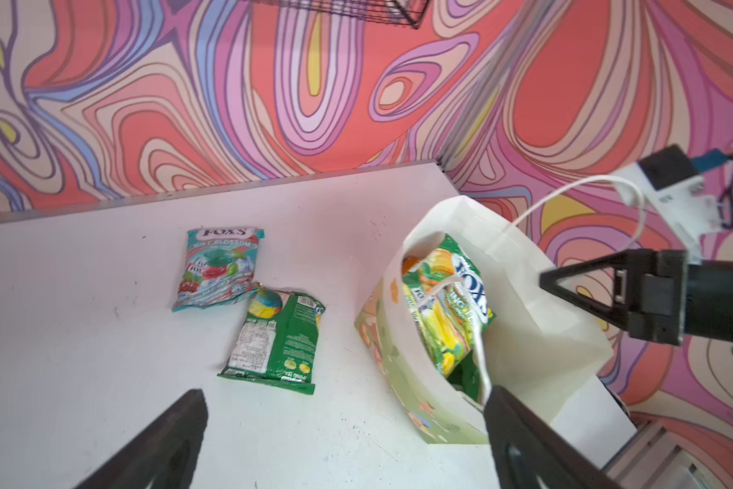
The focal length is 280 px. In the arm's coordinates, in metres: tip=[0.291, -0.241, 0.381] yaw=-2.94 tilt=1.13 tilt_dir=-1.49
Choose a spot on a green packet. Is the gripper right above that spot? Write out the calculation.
Green packet: pixel (275, 346)
Spot straight below the gripper: (271, 459)
Offset right in the picture: about -0.013 m
Offset up in the picture: about 0.129 m
Picture right, in the arm's axes = (cos(yaw), sin(yaw)) = (cos(-2.94), sin(-2.94)) = (-0.980, -0.200)
Picture up, in the arm's axes = (-sin(yaw), cos(yaw)) = (0.200, -0.980)
Move = offset right * picture right + offset up * picture up = -0.013 * (-0.980, -0.200) + 0.129 * (0.200, -0.980) = (0.039, -0.124) m
Goal = tip + move = (0.291, -0.241) + (0.039, -0.124) = (0.330, -0.365) m
Length of the move = sqrt(0.039^2 + (-0.124)^2) = 0.130 m
Lined up (within 0.02 m)? 0.130 >= 0.02, so no
